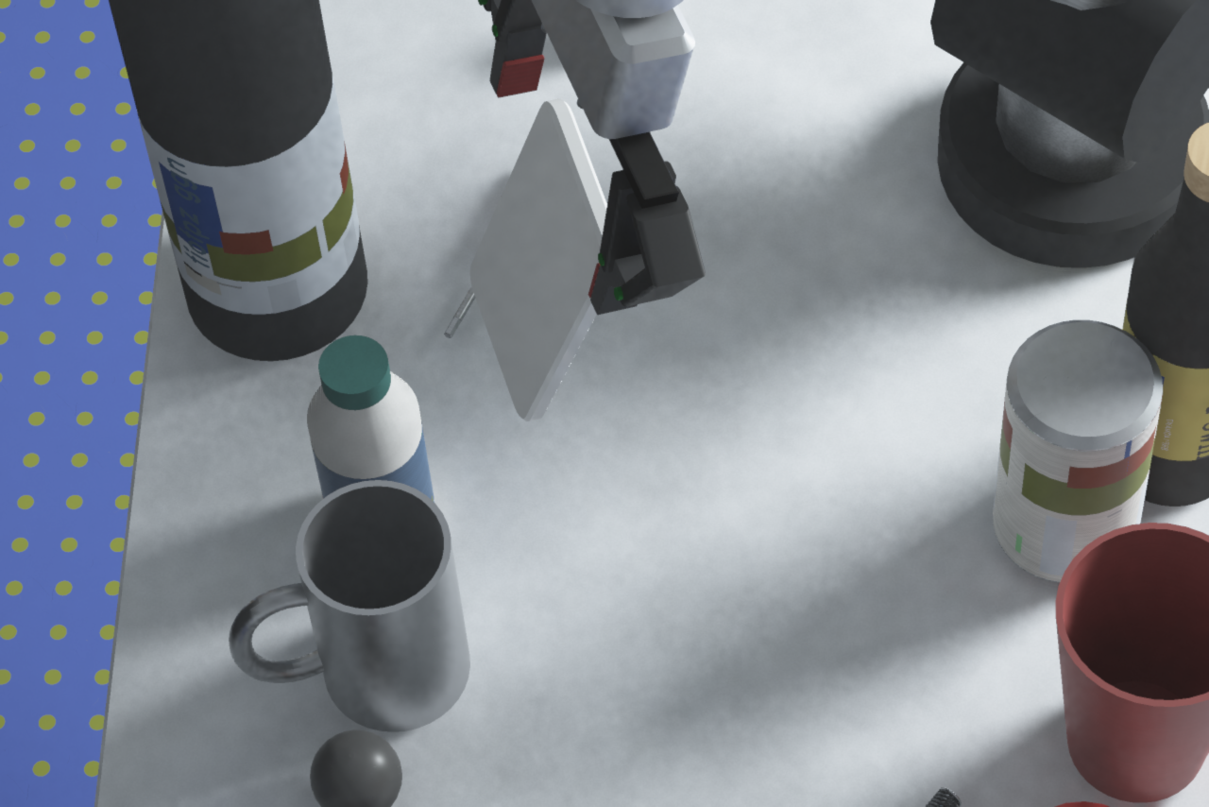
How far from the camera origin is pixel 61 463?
8.047 feet

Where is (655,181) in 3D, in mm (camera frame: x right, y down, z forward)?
(17, -74, 1144)

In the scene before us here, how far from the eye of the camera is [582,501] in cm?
158.4

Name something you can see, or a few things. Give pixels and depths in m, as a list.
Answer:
- cup (1141, 650): 1.499 m
- phone (541, 260): 1.253 m

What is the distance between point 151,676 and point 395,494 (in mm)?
158

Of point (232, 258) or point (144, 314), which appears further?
point (144, 314)

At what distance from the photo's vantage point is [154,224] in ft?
8.406

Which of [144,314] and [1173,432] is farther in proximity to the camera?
[144,314]

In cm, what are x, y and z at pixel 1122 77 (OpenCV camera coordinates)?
(22.9, -14.4, 152.1)

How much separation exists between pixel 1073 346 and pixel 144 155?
49.65 inches

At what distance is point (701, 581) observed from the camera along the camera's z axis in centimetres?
155.8

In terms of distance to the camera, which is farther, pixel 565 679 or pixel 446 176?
pixel 446 176

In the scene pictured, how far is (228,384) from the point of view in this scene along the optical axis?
1627 mm

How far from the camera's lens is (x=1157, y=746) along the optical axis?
1427mm

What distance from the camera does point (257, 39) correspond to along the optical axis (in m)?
1.438

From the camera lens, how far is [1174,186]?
162.1 cm

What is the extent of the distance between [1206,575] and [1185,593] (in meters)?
0.020

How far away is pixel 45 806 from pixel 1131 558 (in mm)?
1067
